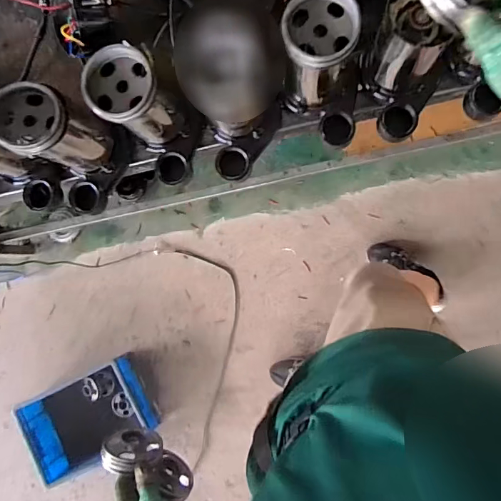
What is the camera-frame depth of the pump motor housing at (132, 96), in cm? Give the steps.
Edge pixels: (103, 47), (162, 151)
Real span across the view: about 16.9 cm
Span in pixels = sqrt((162 - 103)^2 + (151 - 47)^2) = 120 px
Focal length: about 430 px
Depth = focal length * real span / span in pixels = 430 * 16.9 / 120 = 60.6 cm
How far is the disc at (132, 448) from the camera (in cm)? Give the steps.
Edge pixels: (100, 450), (163, 450)
Real span across the view: about 9.6 cm
Span in pixels = 163 - 100 = 63 px
Depth = focal length * real span / span in pixels = 430 * 9.6 / 63 = 65.5 cm
